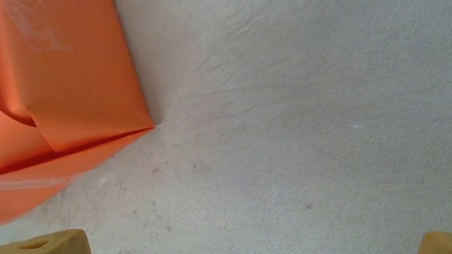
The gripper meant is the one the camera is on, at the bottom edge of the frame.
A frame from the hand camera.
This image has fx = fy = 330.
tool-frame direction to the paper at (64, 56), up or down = up
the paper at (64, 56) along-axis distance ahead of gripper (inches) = 3
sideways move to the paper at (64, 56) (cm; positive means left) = 8
